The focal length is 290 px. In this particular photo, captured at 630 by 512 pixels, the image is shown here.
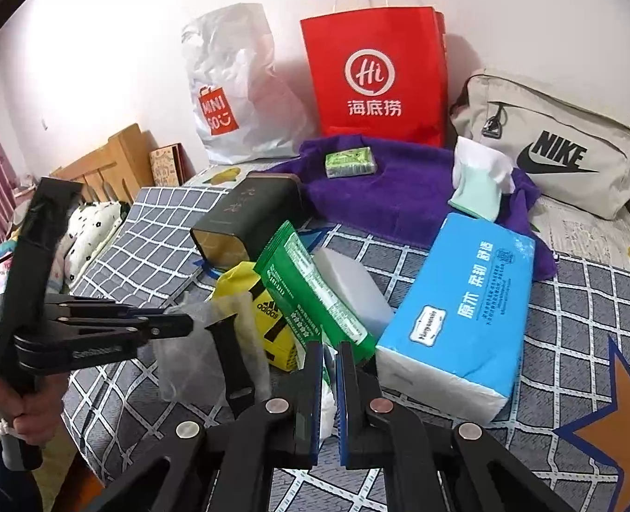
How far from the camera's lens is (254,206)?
11.46 inches

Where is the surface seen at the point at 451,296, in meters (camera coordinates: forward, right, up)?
(0.168, 0.088, -0.025)

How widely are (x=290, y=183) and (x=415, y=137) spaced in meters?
0.26

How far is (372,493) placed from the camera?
13.0 centimetres

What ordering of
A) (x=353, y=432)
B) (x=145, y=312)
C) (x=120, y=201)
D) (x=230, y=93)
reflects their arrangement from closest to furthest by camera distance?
(x=353, y=432)
(x=145, y=312)
(x=230, y=93)
(x=120, y=201)

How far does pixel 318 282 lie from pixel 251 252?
0.10 meters

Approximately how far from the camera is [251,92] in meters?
0.43

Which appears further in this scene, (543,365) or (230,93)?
(230,93)

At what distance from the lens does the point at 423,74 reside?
0.36 meters

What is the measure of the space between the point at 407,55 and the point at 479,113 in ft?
0.48

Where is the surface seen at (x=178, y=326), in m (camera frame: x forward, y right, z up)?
(0.201, -0.107, -0.053)

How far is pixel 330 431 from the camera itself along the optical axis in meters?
0.17

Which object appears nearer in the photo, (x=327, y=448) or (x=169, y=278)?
(x=327, y=448)

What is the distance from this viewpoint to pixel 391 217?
289 mm

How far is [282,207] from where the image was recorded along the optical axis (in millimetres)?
311

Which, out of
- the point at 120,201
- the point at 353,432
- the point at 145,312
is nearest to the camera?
the point at 353,432

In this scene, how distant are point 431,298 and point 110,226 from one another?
131.6cm

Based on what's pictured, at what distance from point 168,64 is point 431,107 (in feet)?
2.47

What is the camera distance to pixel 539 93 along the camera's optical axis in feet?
0.93

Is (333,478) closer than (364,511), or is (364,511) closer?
(364,511)

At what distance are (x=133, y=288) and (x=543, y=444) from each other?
458mm

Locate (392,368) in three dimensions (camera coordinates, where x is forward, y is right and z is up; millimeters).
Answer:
(164, 48, -70)

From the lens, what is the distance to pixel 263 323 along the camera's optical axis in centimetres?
23.3
